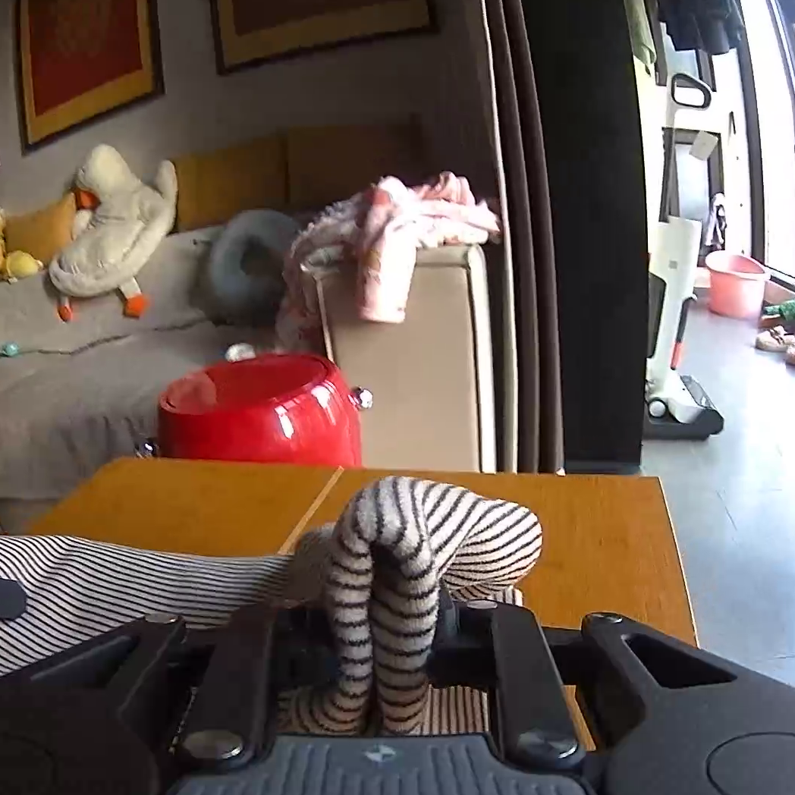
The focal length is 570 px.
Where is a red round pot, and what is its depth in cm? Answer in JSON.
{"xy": [260, 409], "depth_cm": 60.0}
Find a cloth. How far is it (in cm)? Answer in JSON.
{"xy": [412, 545], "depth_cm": 9.2}
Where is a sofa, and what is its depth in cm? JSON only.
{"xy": [17, 378], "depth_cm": 136.5}
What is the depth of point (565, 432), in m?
1.34
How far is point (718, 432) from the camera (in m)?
1.54
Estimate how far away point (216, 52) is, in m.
1.44
